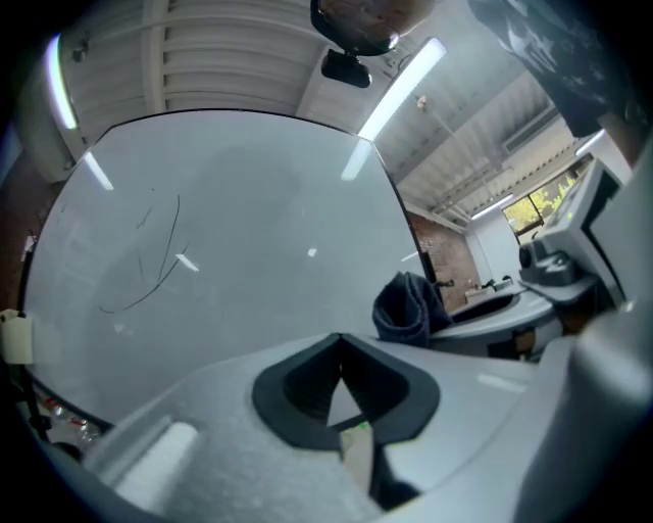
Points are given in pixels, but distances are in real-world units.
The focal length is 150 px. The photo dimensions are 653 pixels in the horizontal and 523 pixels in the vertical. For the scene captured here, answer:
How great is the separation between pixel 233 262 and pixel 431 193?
3358mm

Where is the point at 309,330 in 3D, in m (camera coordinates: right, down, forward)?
(-0.038, 0.115, 0.242)

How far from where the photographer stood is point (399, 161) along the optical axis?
1.896 meters

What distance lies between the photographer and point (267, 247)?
0.844ft

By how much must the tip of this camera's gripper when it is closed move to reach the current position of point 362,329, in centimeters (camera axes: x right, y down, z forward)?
(4.9, 7.7, 16.7)

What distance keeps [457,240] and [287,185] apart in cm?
415.7

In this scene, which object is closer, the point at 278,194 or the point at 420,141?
the point at 278,194

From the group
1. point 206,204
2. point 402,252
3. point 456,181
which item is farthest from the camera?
point 456,181

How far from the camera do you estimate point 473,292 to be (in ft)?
7.436

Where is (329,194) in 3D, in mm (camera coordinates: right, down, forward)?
(-9, -160, 351)

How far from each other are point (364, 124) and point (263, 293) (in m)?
1.520

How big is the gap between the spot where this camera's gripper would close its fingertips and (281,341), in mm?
160

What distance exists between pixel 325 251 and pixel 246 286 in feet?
0.513

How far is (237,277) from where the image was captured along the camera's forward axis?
0.735 ft

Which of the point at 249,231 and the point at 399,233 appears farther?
the point at 399,233

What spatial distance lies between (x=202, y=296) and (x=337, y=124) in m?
1.881

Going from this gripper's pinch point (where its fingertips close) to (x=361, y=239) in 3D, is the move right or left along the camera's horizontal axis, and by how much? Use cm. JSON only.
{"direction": "right", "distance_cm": 5.8}

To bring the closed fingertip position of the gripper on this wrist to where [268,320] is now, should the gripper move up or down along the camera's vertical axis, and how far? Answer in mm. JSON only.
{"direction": "down", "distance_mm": 39}

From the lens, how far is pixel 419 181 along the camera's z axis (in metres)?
2.209

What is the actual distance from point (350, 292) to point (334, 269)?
5.5 cm

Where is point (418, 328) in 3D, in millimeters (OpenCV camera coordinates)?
(47, 36, 73)

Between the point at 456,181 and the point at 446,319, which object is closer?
the point at 446,319

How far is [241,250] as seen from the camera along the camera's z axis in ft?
0.778

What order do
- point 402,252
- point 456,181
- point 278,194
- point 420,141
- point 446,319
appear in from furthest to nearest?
point 456,181 → point 420,141 → point 402,252 → point 278,194 → point 446,319

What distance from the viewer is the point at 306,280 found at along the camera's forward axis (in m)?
0.267

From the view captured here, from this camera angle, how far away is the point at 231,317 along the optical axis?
202 millimetres

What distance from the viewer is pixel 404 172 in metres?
1.954
